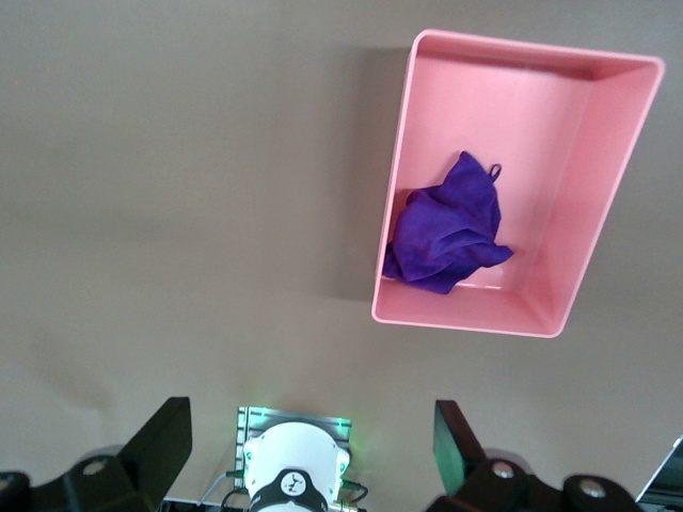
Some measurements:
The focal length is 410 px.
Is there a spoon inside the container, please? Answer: No, there isn't.
Depth of the cloth at pixel (446, 229) from the viewer? No need to be exact. Answer: 50 centimeters.
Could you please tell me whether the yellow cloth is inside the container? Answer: There is a cloth inside the container, but it is purple rather than yellow.
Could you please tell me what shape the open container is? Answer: Roughly rectangular
Which one's further back, the spot at pixel (451, 81) or the spot at pixel (322, 233)? Answer: The spot at pixel (322, 233).
What's nearer the camera in this picture, the spot at pixel (464, 285) or the spot at pixel (274, 413)? Answer: The spot at pixel (464, 285).
